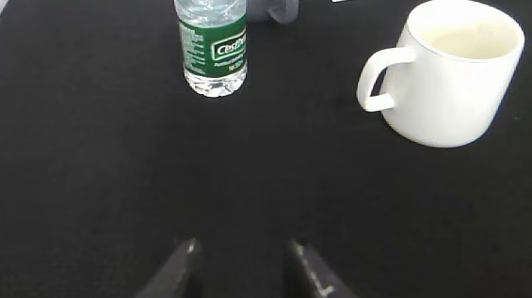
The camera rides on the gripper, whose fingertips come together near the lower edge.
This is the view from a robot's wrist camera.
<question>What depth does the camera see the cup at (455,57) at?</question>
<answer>31.8 centimetres</answer>
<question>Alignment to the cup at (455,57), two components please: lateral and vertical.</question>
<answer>14.9 centimetres to the right, 2.1 centimetres up</answer>
